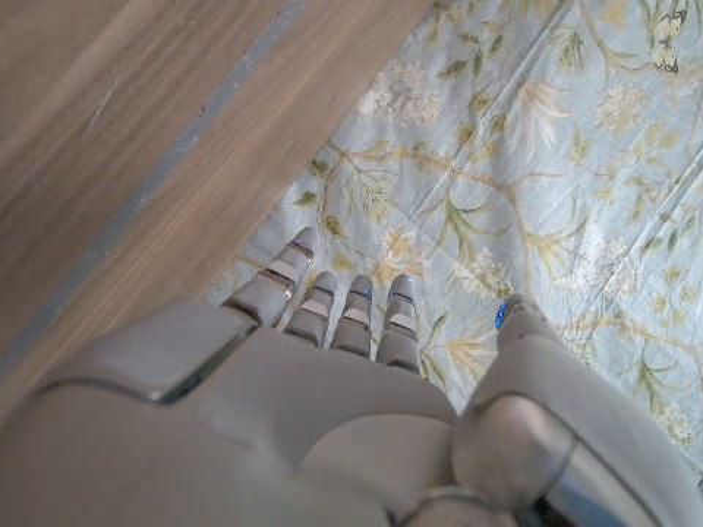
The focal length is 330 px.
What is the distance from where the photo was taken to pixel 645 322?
0.508 m

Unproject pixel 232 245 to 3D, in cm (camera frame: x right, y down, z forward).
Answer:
(-15.5, -2.1, 44.6)

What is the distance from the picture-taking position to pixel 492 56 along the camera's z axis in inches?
19.27

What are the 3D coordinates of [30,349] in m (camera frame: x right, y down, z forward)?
(-0.215, 0.054, 0.239)

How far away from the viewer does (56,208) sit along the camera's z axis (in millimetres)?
186

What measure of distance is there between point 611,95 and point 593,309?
31.8 centimetres

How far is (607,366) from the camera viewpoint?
0.512m

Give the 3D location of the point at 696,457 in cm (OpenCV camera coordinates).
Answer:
(61.5, 32.0, 51.4)

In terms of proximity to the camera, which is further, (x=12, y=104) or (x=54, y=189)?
(x=54, y=189)

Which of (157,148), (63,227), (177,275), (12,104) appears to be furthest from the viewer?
(177,275)

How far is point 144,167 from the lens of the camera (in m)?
0.220

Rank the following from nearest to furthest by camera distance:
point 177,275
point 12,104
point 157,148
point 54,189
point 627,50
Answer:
1. point 12,104
2. point 54,189
3. point 157,148
4. point 177,275
5. point 627,50

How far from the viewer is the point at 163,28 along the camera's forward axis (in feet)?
0.561

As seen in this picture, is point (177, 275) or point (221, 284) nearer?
point (177, 275)

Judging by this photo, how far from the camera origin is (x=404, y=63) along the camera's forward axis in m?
0.500

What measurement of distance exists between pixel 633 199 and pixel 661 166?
69 mm

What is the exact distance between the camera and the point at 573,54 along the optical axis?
1.567 feet

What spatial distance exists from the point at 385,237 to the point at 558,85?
0.342m

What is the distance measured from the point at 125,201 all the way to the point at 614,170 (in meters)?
0.643

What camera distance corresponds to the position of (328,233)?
0.506 m

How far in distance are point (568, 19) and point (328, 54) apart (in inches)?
16.04

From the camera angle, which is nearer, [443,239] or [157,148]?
[157,148]

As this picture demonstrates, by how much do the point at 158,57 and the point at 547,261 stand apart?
52.9 cm
